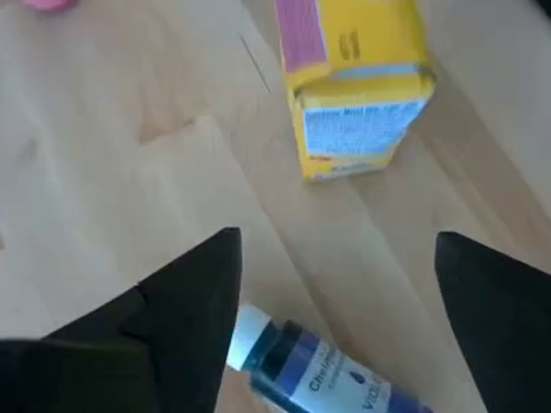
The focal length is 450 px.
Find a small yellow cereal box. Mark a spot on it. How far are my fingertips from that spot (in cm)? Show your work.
Where the fingertips would meet: pixel (340, 249), depth ≈ 11.0 cm
Small yellow cereal box: pixel (352, 38), depth ≈ 11.6 cm
Ahead = object depth - fingertip depth = 11.6 - 11.0 = 0.6 cm
Right of the fingertips ≈ 0.4 cm
Down from the fingertips ≈ -5.3 cm
Total distance = √(ahead² + right² + down²) = √(0.6² + 0.4² + (-5.3)²) = 5.3 cm
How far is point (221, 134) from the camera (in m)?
0.24
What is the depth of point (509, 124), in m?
0.24
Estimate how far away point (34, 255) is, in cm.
23.8
